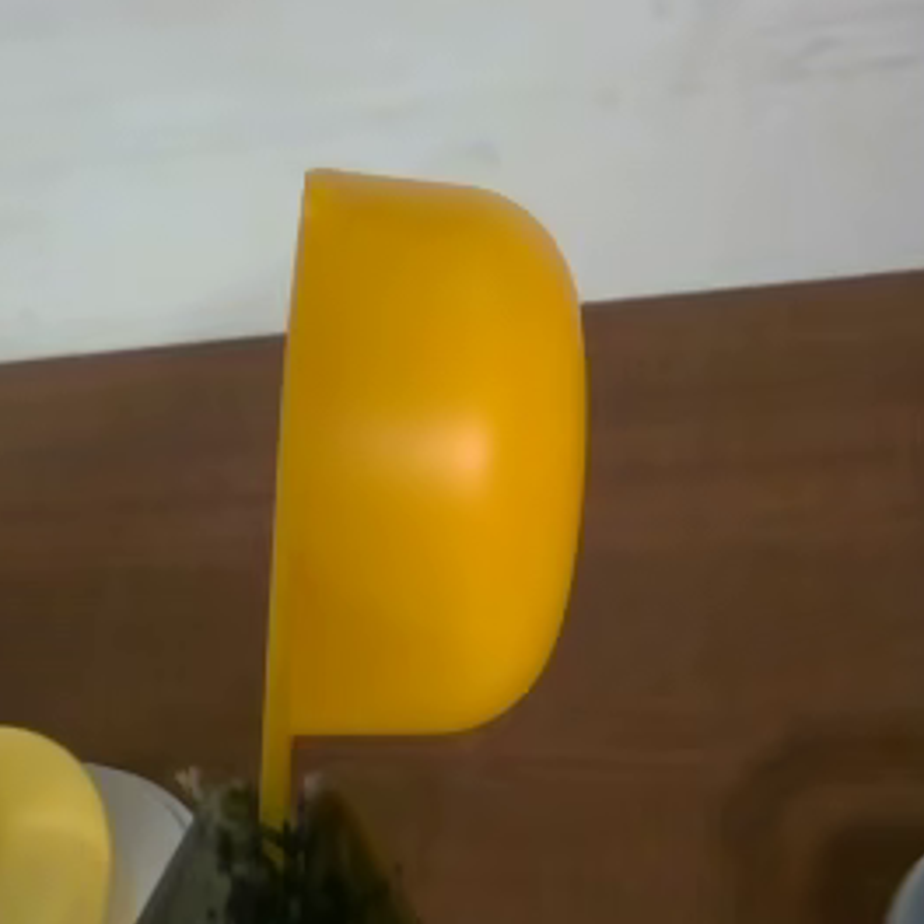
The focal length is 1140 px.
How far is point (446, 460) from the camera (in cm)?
9.9
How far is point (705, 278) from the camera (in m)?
0.550
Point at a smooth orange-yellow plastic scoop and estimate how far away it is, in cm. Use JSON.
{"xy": [432, 376], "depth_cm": 10.0}
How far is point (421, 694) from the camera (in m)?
0.103
